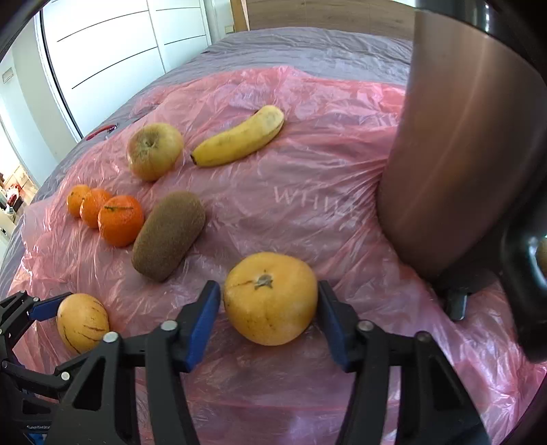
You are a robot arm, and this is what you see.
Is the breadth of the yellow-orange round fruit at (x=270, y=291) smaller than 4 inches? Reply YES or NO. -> YES
